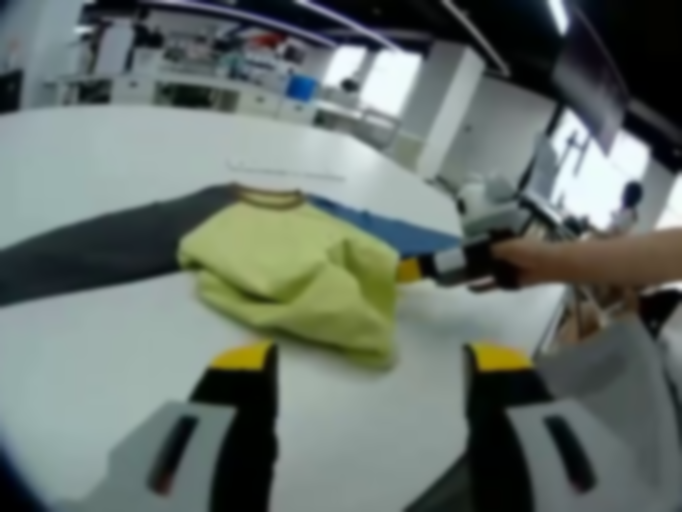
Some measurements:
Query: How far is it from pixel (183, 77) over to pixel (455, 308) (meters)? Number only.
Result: 2.858
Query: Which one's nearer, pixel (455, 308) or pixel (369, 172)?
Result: pixel (455, 308)
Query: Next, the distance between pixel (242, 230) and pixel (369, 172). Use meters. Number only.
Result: 0.565
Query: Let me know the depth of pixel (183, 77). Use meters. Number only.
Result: 1.875
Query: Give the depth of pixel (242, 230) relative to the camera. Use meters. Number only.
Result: 0.343
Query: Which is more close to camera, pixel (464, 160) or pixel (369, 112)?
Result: pixel (369, 112)
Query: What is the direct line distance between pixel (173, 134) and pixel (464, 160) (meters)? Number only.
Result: 5.252
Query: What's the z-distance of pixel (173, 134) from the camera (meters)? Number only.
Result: 0.559
